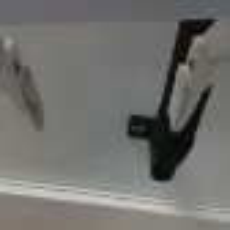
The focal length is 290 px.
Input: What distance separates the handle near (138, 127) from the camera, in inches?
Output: The depth is 10.8 in.
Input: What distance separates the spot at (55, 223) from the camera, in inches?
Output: The depth is 13.5 in.
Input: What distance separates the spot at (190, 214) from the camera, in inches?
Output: The depth is 13.0 in.
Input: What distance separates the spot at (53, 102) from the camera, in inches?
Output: The depth is 10.7 in.
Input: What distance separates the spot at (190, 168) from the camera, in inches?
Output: The depth is 12.0 in.
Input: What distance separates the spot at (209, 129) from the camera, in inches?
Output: The depth is 11.0 in.
